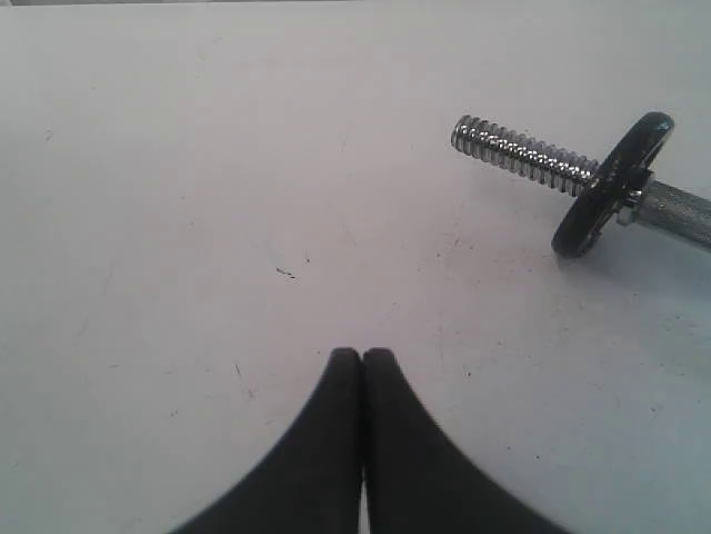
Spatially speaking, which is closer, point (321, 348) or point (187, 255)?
point (321, 348)

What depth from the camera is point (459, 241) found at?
1.126ft

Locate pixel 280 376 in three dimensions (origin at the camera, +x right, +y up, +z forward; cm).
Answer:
(-3.6, -6.7, 27.1)

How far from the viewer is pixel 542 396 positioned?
0.265 meters

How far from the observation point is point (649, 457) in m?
0.245

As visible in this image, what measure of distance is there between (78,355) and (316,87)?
31.8 cm

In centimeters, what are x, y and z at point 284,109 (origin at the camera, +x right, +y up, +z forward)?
(-5.9, 11.4, 47.1)

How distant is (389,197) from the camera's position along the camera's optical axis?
1.236ft

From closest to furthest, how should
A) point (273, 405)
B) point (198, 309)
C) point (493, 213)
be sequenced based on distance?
1. point (273, 405)
2. point (198, 309)
3. point (493, 213)

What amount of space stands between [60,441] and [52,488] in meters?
0.022

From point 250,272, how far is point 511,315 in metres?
0.151

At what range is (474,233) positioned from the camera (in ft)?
1.148

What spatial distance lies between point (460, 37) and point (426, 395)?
1.479 feet

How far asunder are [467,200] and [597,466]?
18.6 cm

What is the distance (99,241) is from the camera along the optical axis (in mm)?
342

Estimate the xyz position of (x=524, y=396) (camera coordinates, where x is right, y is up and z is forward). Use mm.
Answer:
(83, -74, 265)

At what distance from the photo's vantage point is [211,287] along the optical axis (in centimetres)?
31.4

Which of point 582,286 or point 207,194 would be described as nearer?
point 582,286

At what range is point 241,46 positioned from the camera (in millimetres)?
575

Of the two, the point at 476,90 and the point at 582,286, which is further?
the point at 476,90

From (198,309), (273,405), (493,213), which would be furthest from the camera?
(493,213)

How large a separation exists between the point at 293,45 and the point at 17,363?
0.416 metres

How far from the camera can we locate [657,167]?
40.8 cm
